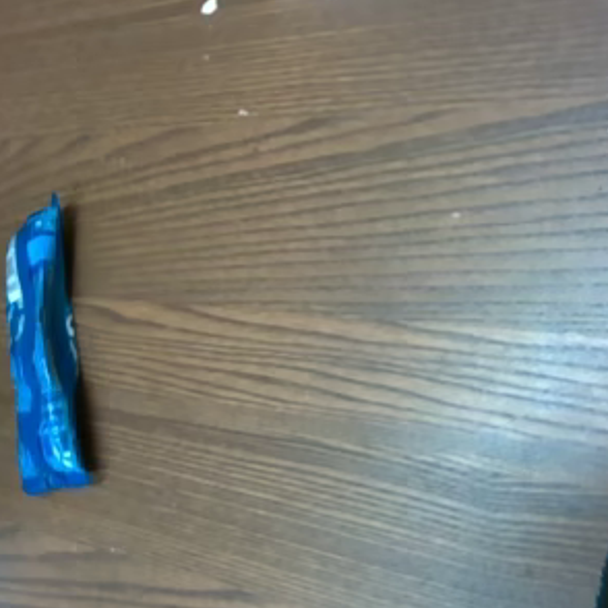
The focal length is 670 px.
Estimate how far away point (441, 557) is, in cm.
34.2
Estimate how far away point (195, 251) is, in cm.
43.2
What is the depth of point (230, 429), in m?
0.41
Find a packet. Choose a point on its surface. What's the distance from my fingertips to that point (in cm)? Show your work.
Where the fingertips would meet: pixel (267, 574), depth ≈ 9.5 cm
Packet: pixel (44, 352), depth ≈ 43.3 cm
Forward = object depth - fingertip depth = 43.3 - 9.5 = 33.8 cm
Right of the fingertips ≈ -14.5 cm
Down from the fingertips ≈ -1.9 cm
Distance = √(forward² + right² + down²) = √(33.8² + (-14.5)² + (-1.9)²) = 36.8 cm
